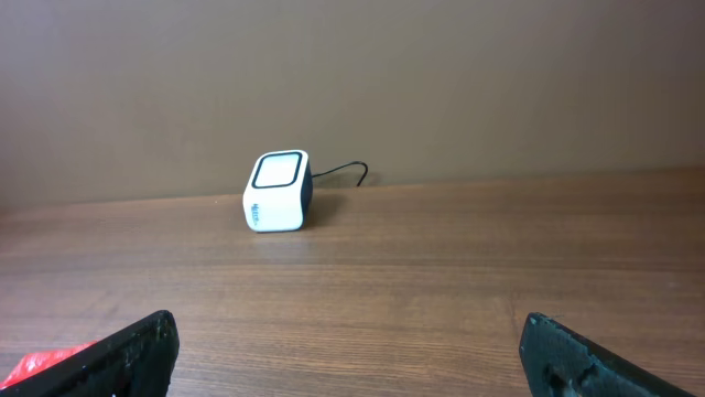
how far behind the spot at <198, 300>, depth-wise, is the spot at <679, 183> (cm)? 8.2
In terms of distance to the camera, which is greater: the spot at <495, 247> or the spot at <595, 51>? spot at <595, 51>
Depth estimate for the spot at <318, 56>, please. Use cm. 57.4
